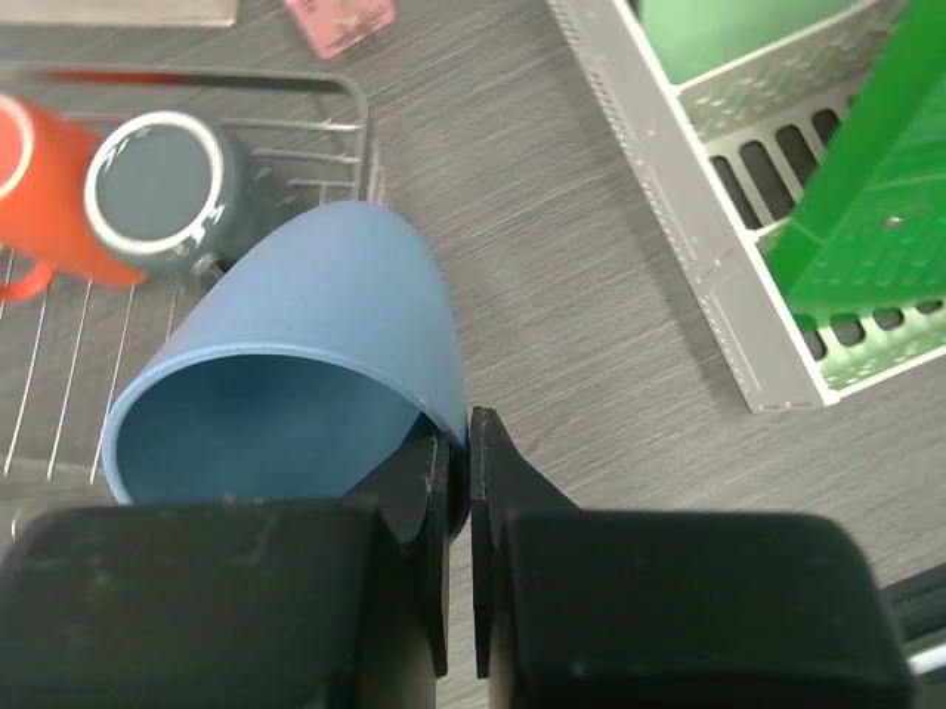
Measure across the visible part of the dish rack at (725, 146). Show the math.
Real span: about 17.7 cm
Opposite edges: (735, 61), (777, 410)
Apparent span = sqrt((777 - 735)^2 + (410 - 61)^2) = 352 px
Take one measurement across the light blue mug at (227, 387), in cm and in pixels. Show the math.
Real span: about 8.3 cm
Opposite edges: (104, 433), (450, 307)
Apparent span = sqrt((450 - 104)^2 + (433 - 307)^2) = 368 px
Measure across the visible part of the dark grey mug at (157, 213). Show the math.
Real span: about 8.1 cm
Opposite edges: (110, 252), (242, 143)
Apparent span = sqrt((242 - 110)^2 + (252 - 143)^2) = 171 px
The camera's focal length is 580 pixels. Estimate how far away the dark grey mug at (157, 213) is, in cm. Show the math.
Depth = focal length * real span / apparent span = 580 * 8.1 / 171 = 27.5 cm
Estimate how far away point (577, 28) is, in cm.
35.3
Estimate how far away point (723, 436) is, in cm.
33.5
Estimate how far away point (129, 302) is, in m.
0.38
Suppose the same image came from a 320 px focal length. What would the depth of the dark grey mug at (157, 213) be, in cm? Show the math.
Depth = focal length * real span / apparent span = 320 * 8.1 / 171 = 15.2 cm
